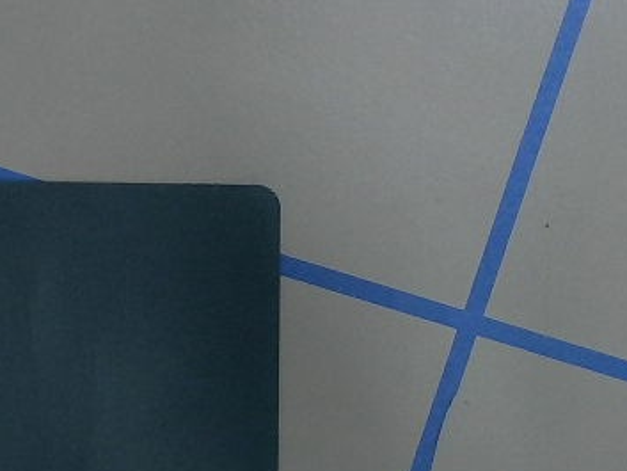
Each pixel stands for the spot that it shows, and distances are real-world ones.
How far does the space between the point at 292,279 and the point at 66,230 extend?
0.109 metres

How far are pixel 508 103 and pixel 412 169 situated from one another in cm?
5.6

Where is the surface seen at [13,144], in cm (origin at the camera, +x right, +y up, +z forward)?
(-14.0, 4.3, 39.4)

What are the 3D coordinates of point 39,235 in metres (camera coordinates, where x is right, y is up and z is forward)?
(-0.128, 0.000, 0.399)

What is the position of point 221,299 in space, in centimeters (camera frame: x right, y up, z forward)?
(-4.4, -3.0, 40.1)

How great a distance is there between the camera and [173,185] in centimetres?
39.5

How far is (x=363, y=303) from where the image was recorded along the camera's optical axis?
401mm

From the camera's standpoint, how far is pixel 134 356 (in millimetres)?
406

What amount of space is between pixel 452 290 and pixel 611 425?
0.351ft

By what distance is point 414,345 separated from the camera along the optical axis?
0.404 meters

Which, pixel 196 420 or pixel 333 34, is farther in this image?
pixel 196 420

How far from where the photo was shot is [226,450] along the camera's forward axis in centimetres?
41.1

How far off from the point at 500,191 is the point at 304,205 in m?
0.095

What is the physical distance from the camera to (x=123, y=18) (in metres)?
0.385

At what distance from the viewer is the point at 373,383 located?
1.334ft

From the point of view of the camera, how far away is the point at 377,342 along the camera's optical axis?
1.325ft

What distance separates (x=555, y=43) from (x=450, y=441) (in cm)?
20.2

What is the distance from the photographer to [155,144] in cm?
39.3

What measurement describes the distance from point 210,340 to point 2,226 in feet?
0.363
